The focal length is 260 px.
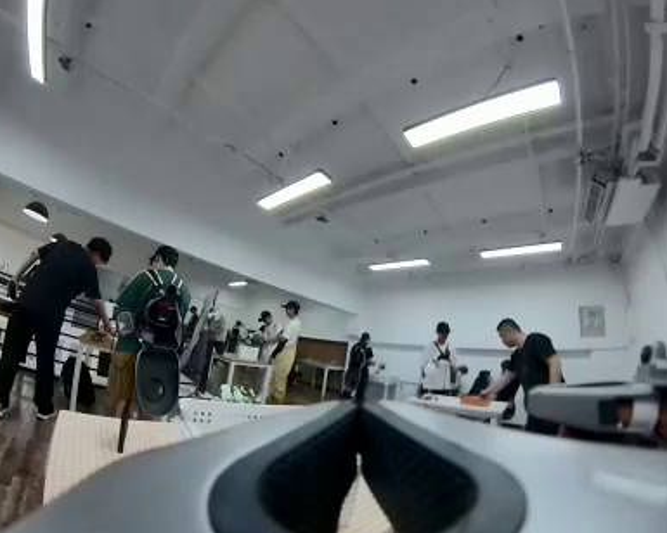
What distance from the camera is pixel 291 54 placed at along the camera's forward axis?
2.10 meters

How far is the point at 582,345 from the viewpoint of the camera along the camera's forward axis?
3.18 metres

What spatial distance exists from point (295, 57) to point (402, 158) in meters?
1.70

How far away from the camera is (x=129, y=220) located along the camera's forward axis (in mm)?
2985

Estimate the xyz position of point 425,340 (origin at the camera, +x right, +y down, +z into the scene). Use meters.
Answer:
(1.821, 1.475, 4.904)

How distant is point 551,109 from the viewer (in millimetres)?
1855

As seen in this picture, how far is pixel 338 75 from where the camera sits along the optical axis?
7.358ft

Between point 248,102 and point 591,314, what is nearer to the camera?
point 248,102

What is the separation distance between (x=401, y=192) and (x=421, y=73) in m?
1.73

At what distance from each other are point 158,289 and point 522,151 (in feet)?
12.12

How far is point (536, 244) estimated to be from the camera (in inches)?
118.29

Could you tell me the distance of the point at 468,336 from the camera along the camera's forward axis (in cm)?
444.5

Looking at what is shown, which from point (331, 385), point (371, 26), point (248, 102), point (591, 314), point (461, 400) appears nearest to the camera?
point (371, 26)

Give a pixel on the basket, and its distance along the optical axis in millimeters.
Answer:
(229, 414), 557 millimeters

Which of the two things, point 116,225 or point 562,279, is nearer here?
point 116,225

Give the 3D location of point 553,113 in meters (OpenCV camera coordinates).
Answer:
(2.169, -1.554, 1.884)

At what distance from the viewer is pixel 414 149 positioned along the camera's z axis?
2870mm

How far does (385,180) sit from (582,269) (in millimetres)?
3884
